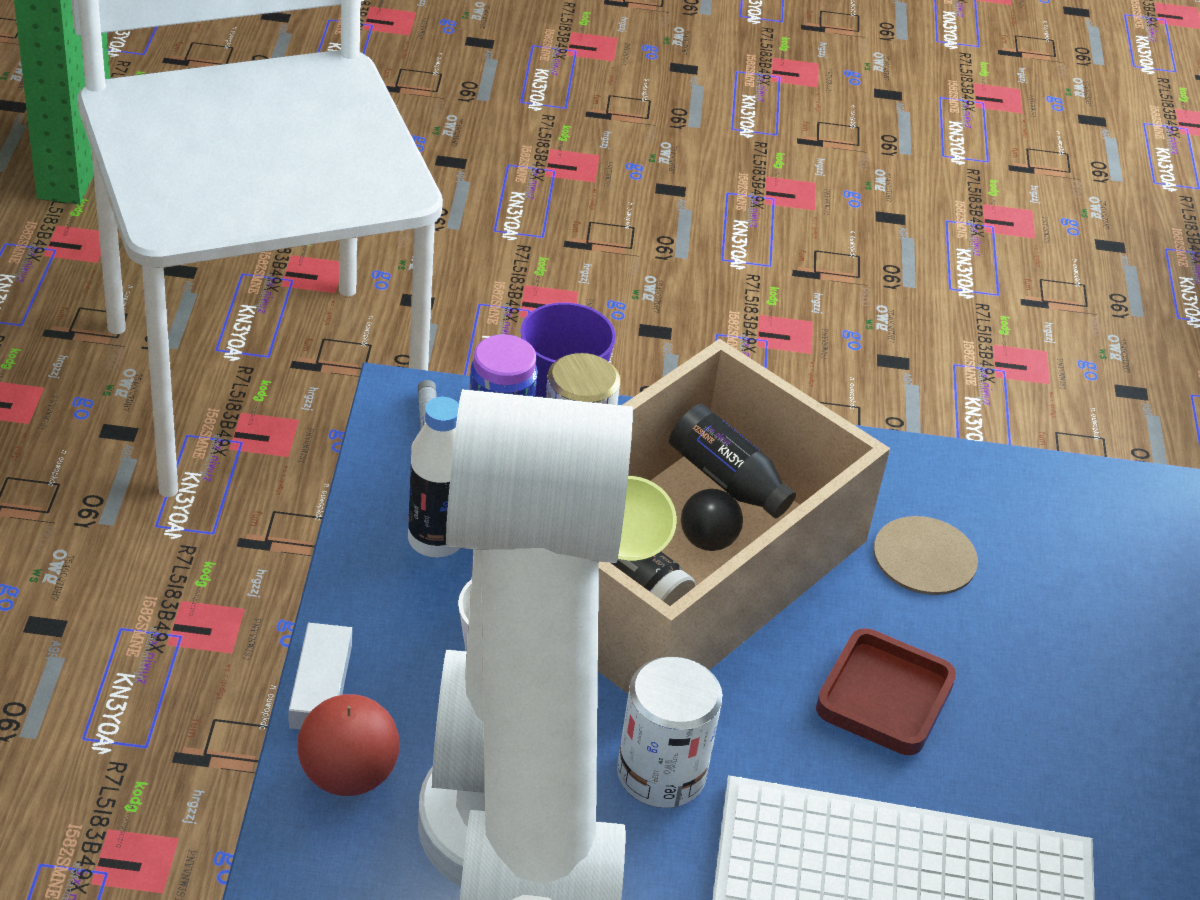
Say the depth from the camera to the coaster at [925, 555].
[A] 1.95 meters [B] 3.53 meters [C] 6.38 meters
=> [A]
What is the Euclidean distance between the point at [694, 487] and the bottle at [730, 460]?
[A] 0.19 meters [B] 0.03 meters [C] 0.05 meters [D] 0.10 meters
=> [D]
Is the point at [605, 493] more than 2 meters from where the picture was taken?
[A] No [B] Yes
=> [A]
